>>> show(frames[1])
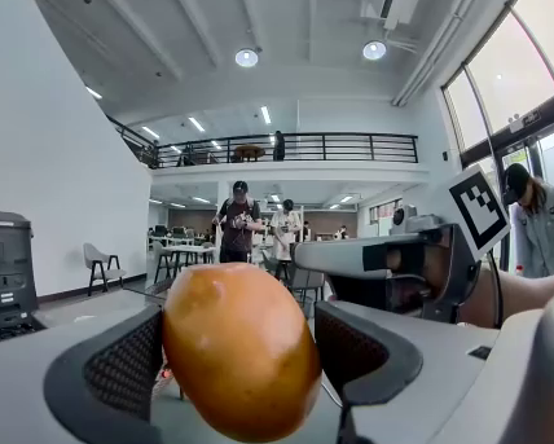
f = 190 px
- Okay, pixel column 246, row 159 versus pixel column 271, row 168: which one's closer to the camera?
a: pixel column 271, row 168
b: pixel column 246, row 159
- a: pixel column 271, row 168
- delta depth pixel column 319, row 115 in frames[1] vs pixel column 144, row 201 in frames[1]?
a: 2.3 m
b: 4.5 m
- a: 2.3 m
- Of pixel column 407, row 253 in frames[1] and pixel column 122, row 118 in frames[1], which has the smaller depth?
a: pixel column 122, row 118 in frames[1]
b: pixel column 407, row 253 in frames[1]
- b: pixel column 407, row 253 in frames[1]
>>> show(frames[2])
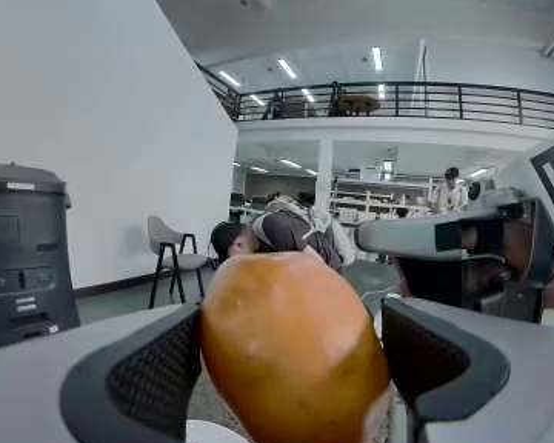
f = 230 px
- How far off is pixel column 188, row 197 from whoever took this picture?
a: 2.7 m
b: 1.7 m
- a: 2.7 m
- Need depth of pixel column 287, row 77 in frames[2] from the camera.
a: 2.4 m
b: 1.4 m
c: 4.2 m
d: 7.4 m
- d: 7.4 m
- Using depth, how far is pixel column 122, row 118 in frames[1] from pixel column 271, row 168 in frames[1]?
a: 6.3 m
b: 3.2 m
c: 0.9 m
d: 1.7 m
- a: 6.3 m
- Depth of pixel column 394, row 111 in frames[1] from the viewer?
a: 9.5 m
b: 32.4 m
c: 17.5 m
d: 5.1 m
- d: 5.1 m
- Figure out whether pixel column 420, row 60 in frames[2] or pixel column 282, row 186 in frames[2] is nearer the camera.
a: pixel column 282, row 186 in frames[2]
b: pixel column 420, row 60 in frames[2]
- b: pixel column 420, row 60 in frames[2]
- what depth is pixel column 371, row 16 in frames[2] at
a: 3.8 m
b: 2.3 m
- a: 3.8 m
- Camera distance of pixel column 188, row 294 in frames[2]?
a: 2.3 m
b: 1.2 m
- a: 2.3 m
